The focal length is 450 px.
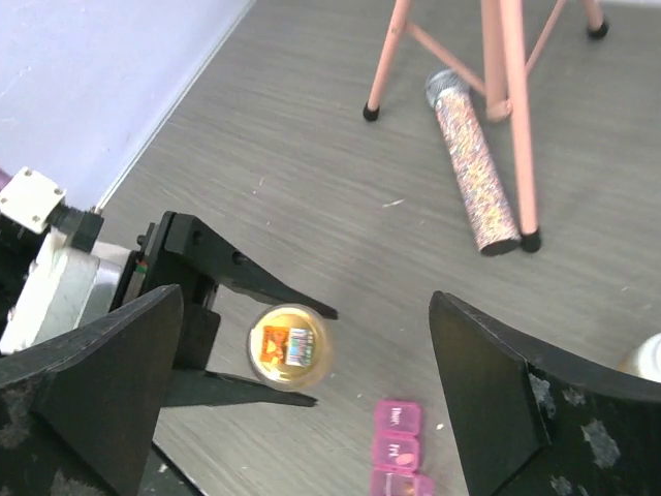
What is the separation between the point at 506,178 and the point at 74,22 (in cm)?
61.6

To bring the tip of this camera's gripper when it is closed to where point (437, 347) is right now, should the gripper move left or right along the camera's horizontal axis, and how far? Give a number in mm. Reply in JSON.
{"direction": "right", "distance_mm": 43}

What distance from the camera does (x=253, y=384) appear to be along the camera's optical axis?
25.6 centimetres

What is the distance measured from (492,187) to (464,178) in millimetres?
31

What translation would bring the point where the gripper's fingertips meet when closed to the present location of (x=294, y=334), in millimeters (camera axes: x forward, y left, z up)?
(76, 8, -26)

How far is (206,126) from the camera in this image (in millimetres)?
678

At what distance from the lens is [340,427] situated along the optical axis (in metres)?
0.436

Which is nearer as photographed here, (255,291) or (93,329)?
(93,329)

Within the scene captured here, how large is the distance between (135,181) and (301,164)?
28.4 centimetres

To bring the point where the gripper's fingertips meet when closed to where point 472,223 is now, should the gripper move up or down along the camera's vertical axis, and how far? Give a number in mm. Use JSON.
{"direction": "up", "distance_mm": 42}

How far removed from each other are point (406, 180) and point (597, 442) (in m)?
0.471

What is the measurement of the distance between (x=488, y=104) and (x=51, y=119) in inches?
23.72

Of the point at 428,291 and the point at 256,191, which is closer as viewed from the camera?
the point at 428,291

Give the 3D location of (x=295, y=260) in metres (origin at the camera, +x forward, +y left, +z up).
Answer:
(0.528, 0.042, -0.015)

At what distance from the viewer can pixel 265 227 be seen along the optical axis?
1.846 ft

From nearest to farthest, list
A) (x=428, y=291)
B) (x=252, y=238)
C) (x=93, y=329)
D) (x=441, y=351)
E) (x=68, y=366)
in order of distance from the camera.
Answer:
(x=68, y=366) < (x=93, y=329) < (x=441, y=351) < (x=428, y=291) < (x=252, y=238)

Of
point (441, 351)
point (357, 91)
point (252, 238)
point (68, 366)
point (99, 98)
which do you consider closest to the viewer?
point (68, 366)

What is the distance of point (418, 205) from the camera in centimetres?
50.4

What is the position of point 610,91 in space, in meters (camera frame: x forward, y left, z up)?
(0.480, -0.295, 0.165)

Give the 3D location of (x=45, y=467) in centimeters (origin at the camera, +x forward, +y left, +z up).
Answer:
(7.4, 4.9, -3.8)

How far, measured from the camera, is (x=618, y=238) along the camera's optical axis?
422 mm

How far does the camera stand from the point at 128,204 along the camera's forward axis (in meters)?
0.668

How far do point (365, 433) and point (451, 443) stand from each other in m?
0.080

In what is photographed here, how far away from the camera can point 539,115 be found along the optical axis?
19.58 inches

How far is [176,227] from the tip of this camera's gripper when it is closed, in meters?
0.108

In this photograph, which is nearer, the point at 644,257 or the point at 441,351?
the point at 441,351

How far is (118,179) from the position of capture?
702mm
